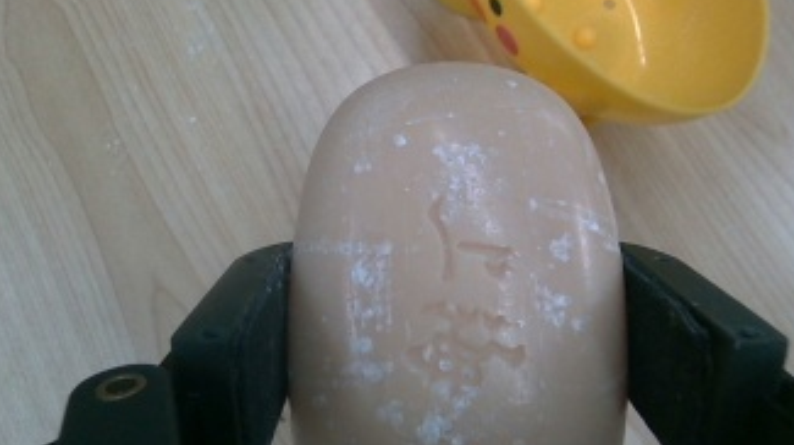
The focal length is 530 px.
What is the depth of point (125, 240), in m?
0.170
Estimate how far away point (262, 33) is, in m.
0.191
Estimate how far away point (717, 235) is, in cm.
18.7
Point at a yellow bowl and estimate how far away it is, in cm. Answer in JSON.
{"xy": [636, 28], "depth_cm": 17.3}
